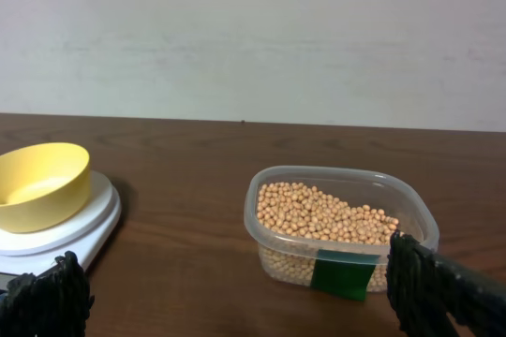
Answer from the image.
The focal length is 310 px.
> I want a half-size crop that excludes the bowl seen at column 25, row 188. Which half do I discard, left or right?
left
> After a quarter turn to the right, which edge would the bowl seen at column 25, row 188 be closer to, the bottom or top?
top
